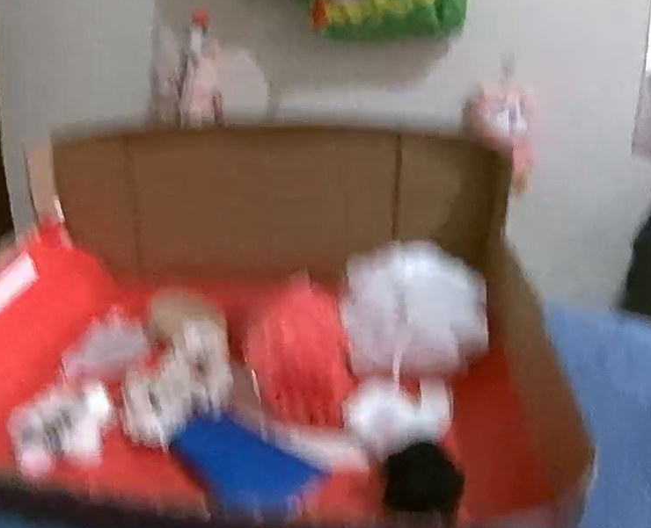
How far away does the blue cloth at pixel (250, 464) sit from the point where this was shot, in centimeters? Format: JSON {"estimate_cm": 23.1}
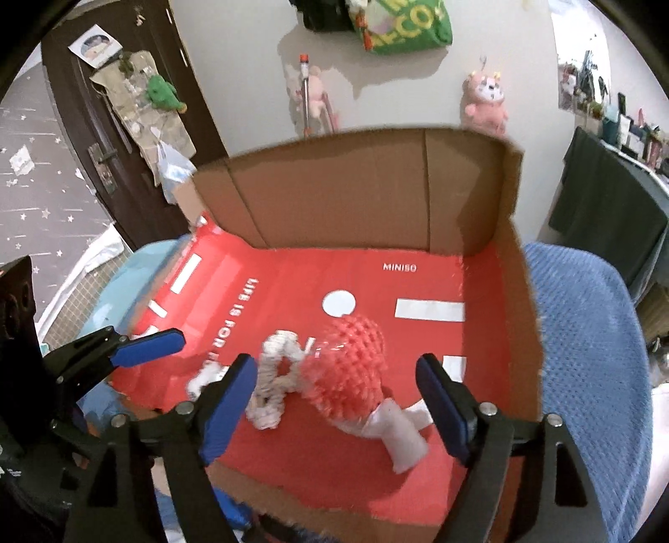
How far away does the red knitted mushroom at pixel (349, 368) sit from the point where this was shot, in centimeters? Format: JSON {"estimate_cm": 15.0}
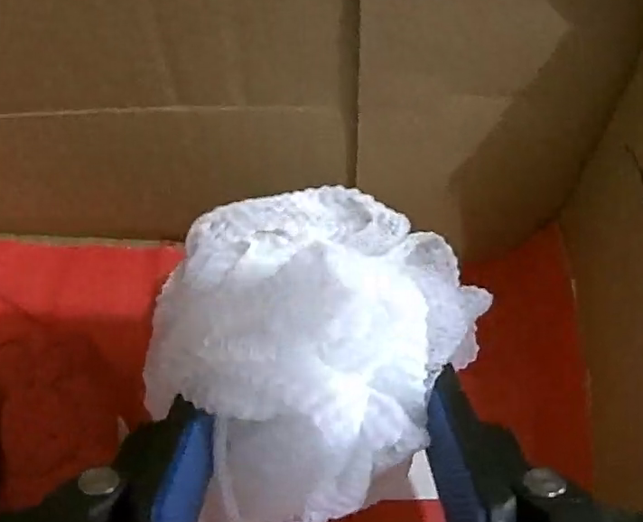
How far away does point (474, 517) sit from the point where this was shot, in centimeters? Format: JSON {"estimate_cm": 7.5}
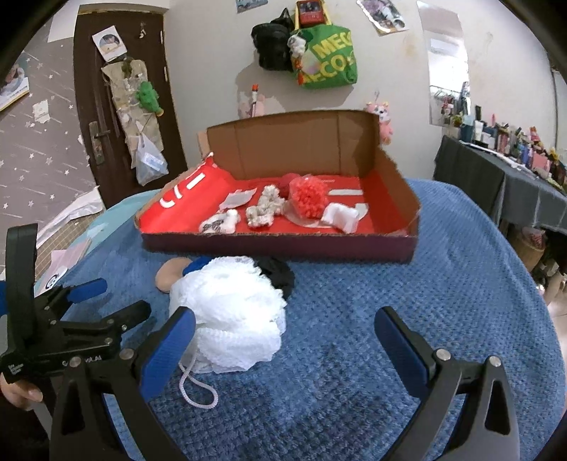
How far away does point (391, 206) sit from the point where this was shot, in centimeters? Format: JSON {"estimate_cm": 26.1}
